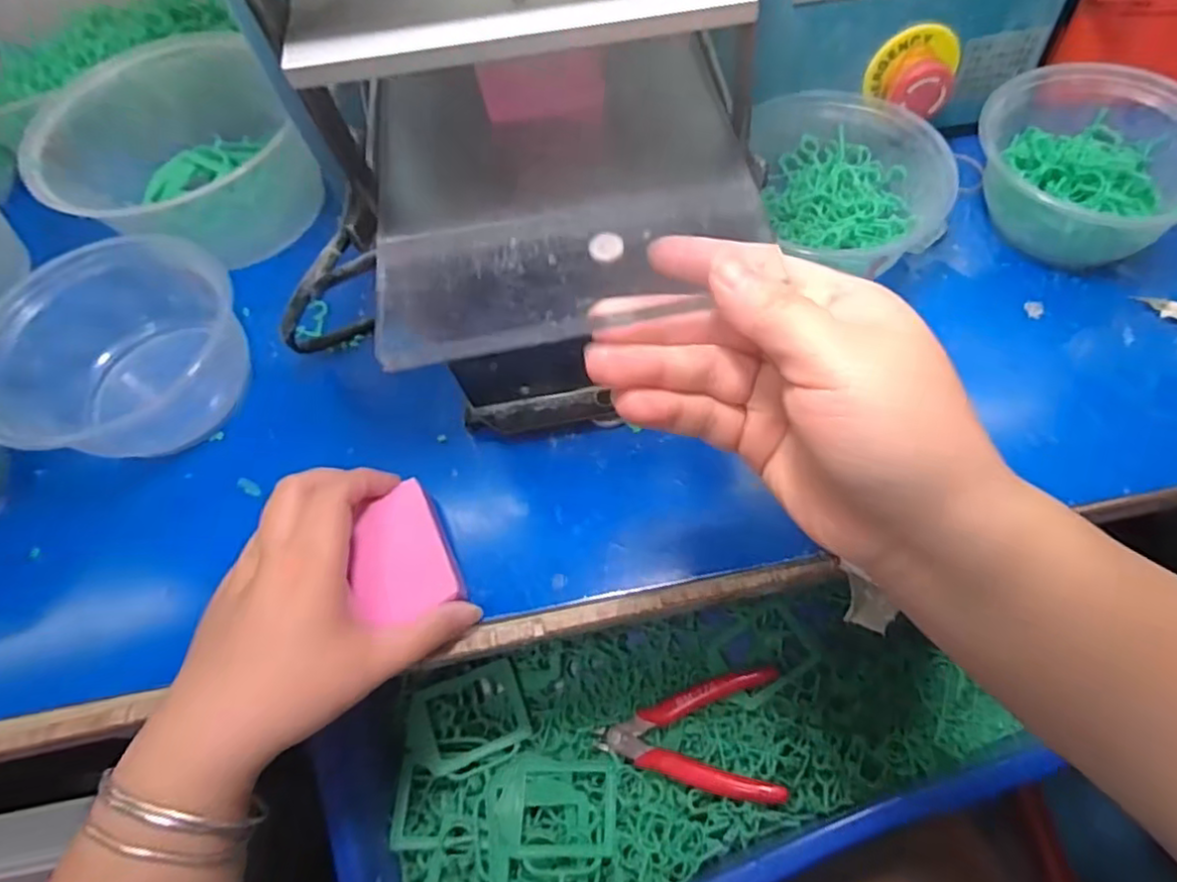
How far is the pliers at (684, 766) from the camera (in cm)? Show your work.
Edge pixels: (602, 736), (788, 798)
Real span across the line of sight: about 12.3 cm
Span in the image = sqrt((788 - 602)^2 + (798 - 736)^2) = 196 px
Focal length: about 660 px
Distance = focal length * real span / span in the image = 660 * 12.3 / 196 = 41.4 cm
